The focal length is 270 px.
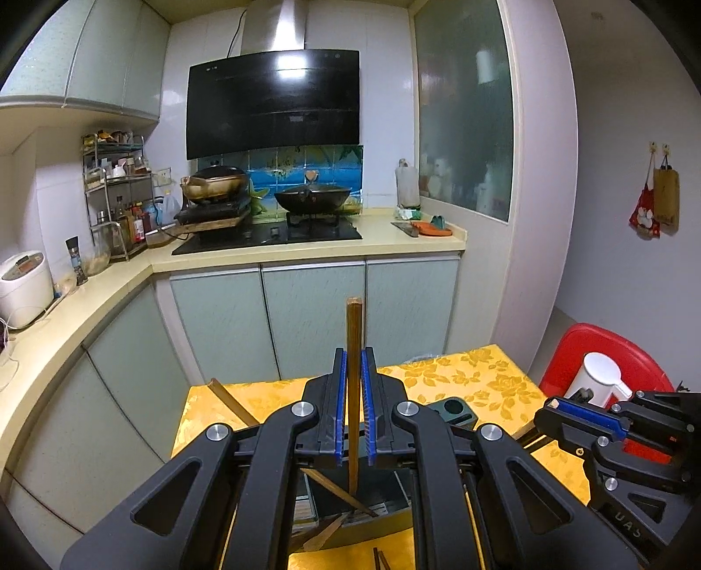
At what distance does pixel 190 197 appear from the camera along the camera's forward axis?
0.922 meters

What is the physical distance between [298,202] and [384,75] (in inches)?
35.87

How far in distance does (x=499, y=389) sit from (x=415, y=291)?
617mm

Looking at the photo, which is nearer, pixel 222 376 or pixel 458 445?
pixel 458 445

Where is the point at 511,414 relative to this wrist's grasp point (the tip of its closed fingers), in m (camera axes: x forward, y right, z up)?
(0.240, 0.279, -0.177)

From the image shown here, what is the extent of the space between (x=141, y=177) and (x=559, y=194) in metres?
1.747

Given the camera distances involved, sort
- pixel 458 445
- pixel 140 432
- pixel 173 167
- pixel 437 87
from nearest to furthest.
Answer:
1. pixel 458 445
2. pixel 140 432
3. pixel 437 87
4. pixel 173 167

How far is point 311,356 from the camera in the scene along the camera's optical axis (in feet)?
3.516

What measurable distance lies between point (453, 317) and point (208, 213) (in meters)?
1.072

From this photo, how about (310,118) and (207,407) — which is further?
(310,118)

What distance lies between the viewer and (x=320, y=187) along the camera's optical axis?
993mm

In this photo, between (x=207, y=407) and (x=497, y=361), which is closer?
(x=207, y=407)

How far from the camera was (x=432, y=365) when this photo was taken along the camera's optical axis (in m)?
0.505

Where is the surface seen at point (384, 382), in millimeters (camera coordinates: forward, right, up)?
(98, 13, -34)

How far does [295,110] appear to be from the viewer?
1.019 meters

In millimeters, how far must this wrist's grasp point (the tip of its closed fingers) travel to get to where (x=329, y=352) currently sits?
970

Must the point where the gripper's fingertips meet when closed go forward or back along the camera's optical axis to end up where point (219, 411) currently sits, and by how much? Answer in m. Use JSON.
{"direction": "forward", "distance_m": 0.263}

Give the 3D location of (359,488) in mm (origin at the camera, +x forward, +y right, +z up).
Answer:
(207, 9, -186)

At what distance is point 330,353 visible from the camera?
3.536ft

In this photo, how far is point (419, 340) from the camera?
3.713 feet

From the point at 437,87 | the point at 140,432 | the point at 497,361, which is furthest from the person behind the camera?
the point at 437,87

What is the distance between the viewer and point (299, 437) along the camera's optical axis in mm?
71

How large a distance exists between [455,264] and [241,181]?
36.46 inches

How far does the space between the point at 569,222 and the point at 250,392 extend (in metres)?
1.065

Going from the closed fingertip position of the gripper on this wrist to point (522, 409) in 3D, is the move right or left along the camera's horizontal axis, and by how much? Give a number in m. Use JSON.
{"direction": "right", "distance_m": 0.306}

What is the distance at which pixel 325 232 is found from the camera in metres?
1.045

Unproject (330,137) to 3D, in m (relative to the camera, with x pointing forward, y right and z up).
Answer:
(1.109, -0.090, 0.716)
